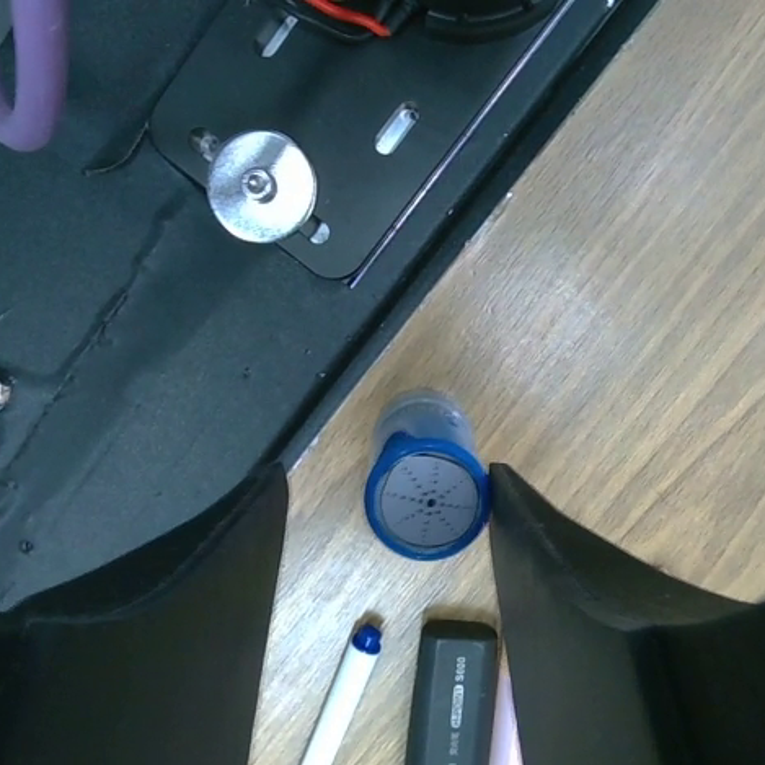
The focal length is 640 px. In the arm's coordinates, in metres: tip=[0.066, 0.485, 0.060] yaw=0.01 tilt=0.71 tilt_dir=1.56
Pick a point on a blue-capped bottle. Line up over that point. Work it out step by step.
Blue-capped bottle: at (426, 495)
Going straight down, the gripper lands at: (384, 479)
Error right in the picture ≈ 0.009 m
Error up in the picture ≈ 0.001 m
Picture right, in the arm's axes = (cos(yaw), sin(yaw)) = (cos(0.01), sin(0.01)) = (1.000, 0.010)
Picture up, in the arm's axes = (-sin(yaw), cos(yaw)) = (-0.010, 1.000)
Move = error right * picture right + error up * picture up = 0.009 * (1.000, 0.010) + 0.001 * (-0.010, 1.000) = (0.009, 0.001) m
Target = tip + move = (0.066, 0.485) + (0.009, 0.001) = (0.075, 0.486) m
Length of the move = sqrt(0.009^2 + 0.001^2) = 0.009 m
Lined up to begin with (within 0.02 m)? 0.009 < 0.02, so yes
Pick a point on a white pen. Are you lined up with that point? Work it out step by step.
White pen: at (338, 707)
Going straight down, the gripper lands at: (384, 479)
Error right in the picture ≈ -0.017 m
Error up in the picture ≈ -0.086 m
Picture right, in the arm's axes = (cos(yaw), sin(yaw)) = (cos(0.01), sin(0.01)) = (1.000, 0.010)
Picture up, in the arm's axes = (-sin(yaw), cos(yaw)) = (-0.010, 1.000)
Move = error right * picture right + error up * picture up = -0.017 * (1.000, 0.010) + (-0.086) * (-0.010, 1.000) = (-0.016, -0.086) m
Target = tip + move = (0.066, 0.485) + (-0.016, -0.086) = (0.050, 0.399) m
Length of the move = sqrt((-0.016)^2 + (-0.086)^2) = 0.087 m
Lined up (within 0.02 m)? 0.087 >= 0.02, so no
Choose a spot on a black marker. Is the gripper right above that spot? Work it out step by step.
Black marker: at (454, 703)
Going straight down, the gripper lands at: (384, 479)
Error right in the picture ≈ 0.019 m
Error up in the picture ≈ -0.081 m
Picture right, in the arm's axes = (cos(yaw), sin(yaw)) = (cos(0.01), sin(0.01)) = (1.000, 0.010)
Picture up, in the arm's axes = (-sin(yaw), cos(yaw)) = (-0.010, 1.000)
Move = error right * picture right + error up * picture up = 0.019 * (1.000, 0.010) + (-0.081) * (-0.010, 1.000) = (0.020, -0.081) m
Target = tip + move = (0.066, 0.485) + (0.020, -0.081) = (0.086, 0.404) m
Length of the move = sqrt(0.020^2 + (-0.081)^2) = 0.083 m
Lined up (within 0.02 m)? 0.083 >= 0.02, so no
